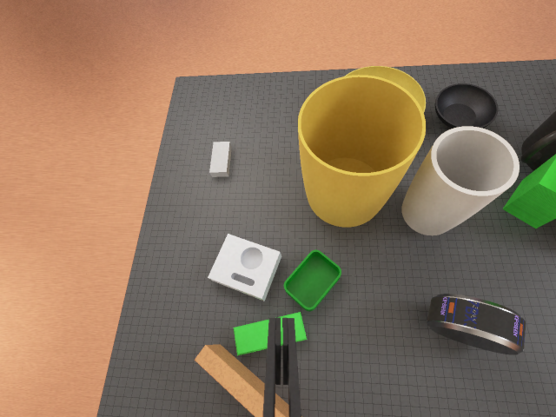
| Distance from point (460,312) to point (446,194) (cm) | 12 cm |
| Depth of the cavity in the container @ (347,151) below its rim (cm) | 15 cm |
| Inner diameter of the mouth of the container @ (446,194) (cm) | 7 cm |
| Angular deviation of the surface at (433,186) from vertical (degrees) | 0 degrees |
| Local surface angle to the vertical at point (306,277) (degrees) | 90 degrees |
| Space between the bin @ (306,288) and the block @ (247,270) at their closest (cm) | 2 cm |
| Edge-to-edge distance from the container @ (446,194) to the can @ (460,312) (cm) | 8 cm |
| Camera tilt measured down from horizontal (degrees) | 66 degrees |
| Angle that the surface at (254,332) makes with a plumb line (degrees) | 90 degrees |
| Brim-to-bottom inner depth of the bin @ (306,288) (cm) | 2 cm |
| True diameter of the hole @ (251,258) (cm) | 3 cm |
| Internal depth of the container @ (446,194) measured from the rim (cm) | 13 cm |
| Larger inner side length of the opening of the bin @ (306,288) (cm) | 6 cm |
